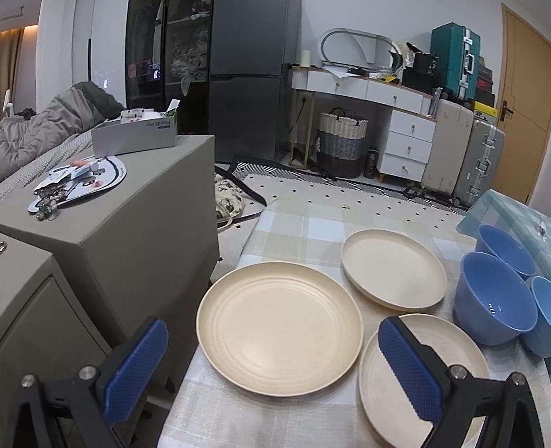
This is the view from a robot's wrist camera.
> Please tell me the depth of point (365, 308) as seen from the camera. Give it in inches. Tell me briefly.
In camera coordinates, point (365, 308) has a depth of 13.0 inches.
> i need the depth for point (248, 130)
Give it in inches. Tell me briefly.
In camera coordinates, point (248, 130) has a depth of 65.3 inches.
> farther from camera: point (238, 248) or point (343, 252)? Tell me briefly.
Of point (238, 248) and point (343, 252), the more distant from the viewpoint is point (238, 248).
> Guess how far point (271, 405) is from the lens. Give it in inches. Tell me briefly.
The distance between the lens and point (271, 405) is 8.2 inches.
